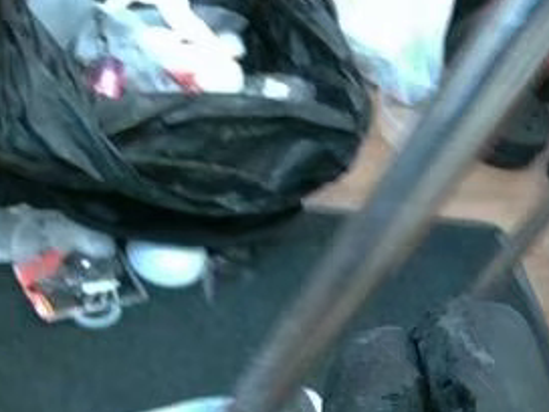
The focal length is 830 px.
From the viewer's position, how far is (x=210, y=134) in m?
0.981

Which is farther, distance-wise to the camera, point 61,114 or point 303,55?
point 303,55

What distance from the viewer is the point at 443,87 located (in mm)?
164

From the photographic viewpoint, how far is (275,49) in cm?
112.2

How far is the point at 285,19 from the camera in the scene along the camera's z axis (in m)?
1.113

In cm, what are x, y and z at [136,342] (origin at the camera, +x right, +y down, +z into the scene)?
(-15.6, 15.7, 97.2)

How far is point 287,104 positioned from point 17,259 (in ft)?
1.190

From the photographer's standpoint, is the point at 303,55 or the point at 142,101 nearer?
the point at 142,101

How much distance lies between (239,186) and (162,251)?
0.397 ft

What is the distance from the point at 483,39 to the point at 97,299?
2.860 ft

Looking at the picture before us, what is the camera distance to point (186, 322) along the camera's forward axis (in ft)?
3.318

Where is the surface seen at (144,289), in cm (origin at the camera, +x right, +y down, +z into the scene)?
(-15.5, 10.1, 102.3)

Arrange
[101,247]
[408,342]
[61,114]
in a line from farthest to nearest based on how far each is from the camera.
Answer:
[101,247], [61,114], [408,342]

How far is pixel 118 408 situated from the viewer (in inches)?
35.75

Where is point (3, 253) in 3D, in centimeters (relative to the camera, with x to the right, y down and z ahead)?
(-30.9, 5.4, 98.7)

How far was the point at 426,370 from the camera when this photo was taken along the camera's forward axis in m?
0.082

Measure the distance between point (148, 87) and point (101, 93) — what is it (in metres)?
0.106

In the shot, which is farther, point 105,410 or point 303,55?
point 303,55

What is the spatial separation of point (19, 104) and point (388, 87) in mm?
747

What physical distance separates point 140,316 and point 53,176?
0.664 feet

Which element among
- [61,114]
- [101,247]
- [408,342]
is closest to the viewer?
[408,342]

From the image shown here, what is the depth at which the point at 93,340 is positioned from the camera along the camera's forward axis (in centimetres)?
95.9

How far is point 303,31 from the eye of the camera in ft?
3.612
